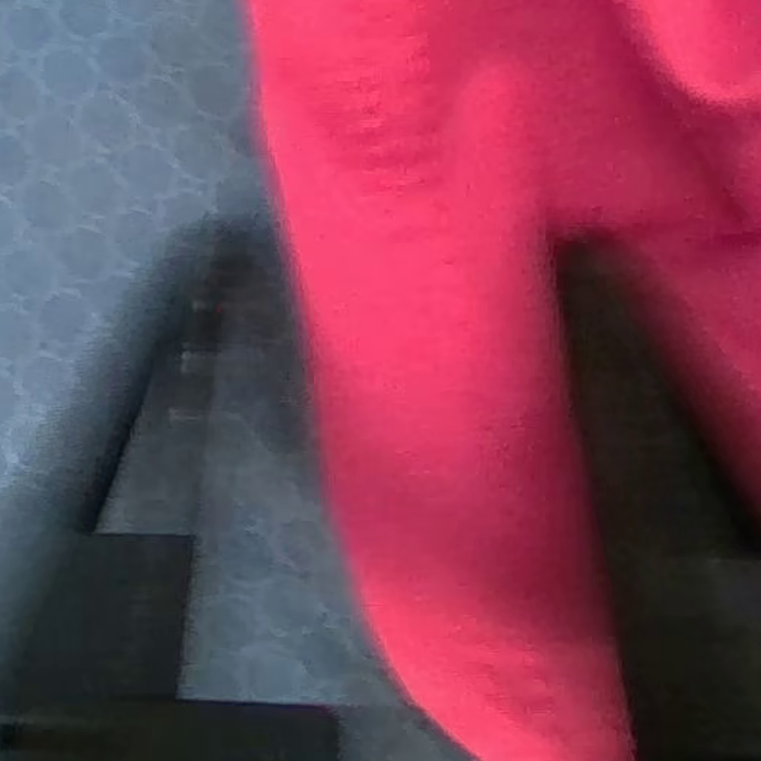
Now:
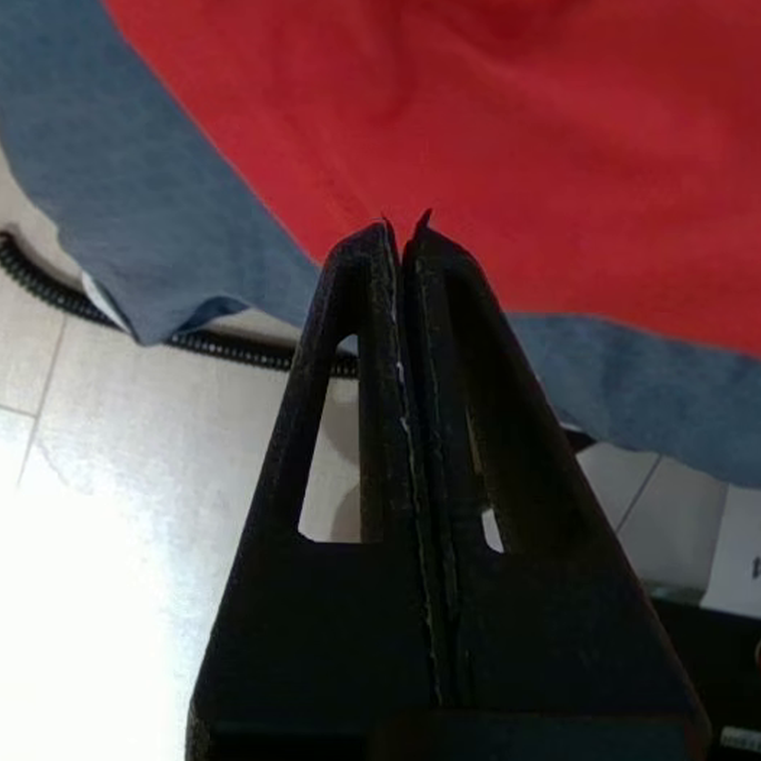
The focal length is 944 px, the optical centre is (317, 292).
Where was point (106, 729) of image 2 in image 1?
out of view
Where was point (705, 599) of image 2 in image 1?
out of view
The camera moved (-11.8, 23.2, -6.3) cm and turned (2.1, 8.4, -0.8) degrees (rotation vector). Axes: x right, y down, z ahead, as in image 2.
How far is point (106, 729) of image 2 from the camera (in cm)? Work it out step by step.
Match in image 1: out of view, so can't triangulate
Depth by eye ≈ 80.4 cm
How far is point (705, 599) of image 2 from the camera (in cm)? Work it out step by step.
Match in image 1: out of view, so can't triangulate
Depth by eye ≈ 55.4 cm
